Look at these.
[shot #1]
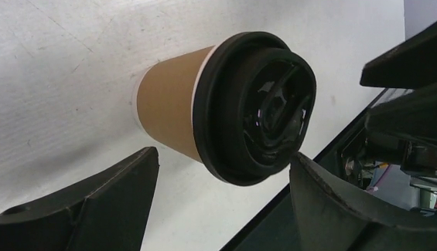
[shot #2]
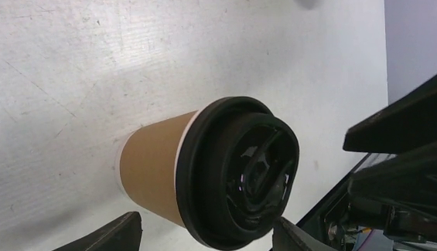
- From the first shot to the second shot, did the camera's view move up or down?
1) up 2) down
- 1)
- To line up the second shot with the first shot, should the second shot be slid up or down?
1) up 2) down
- 1)
